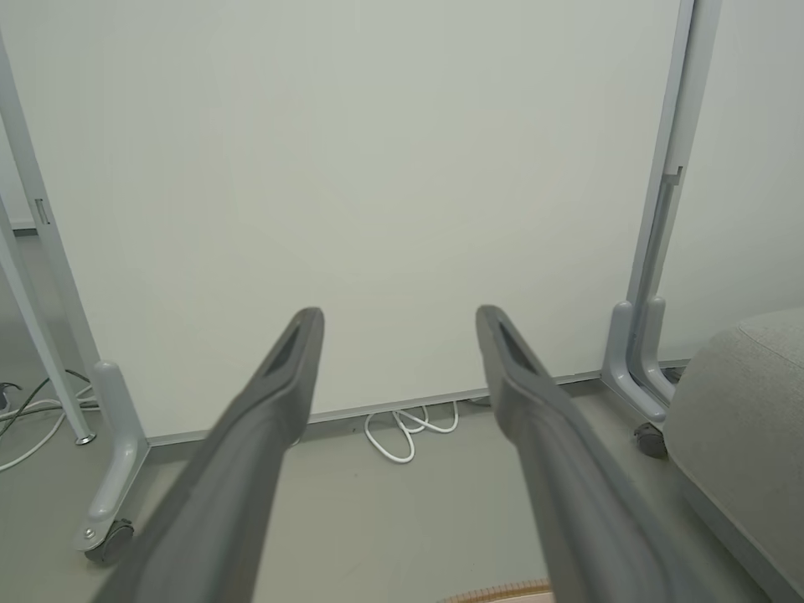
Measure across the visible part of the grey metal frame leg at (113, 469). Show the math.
Real size ≈ 24.3 cm
Edges: (106, 536), (123, 378)
Size in the image = √((123 − 106)² + (536 − 378)²) = 159 px
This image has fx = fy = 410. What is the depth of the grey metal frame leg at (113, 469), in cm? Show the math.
Distance = focal length × real size / size in the image = 410 × 24.3 / 159 = 62.7 cm
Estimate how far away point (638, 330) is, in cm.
88.4
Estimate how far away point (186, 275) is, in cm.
64.4
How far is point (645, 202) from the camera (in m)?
0.76
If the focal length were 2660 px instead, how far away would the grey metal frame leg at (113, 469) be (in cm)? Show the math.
Distance = focal length × real size / size in the image = 2660 × 24.3 / 159 = 406.5 cm
